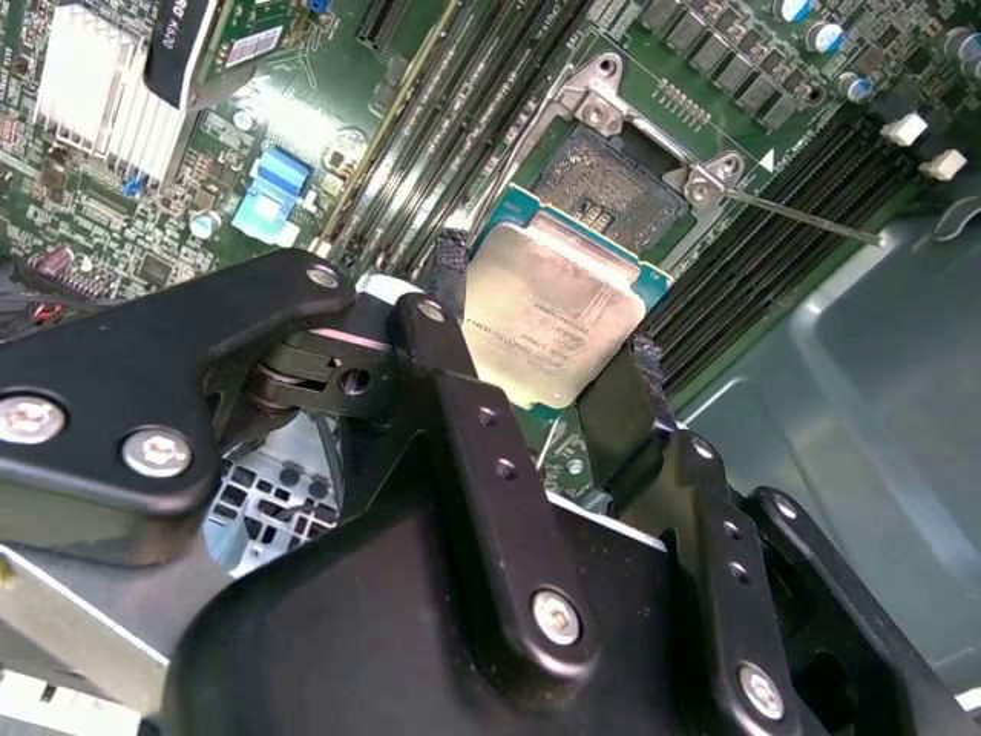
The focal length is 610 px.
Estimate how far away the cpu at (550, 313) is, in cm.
14.9
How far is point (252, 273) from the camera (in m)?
0.095
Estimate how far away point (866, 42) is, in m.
0.188
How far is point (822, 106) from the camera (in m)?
0.200
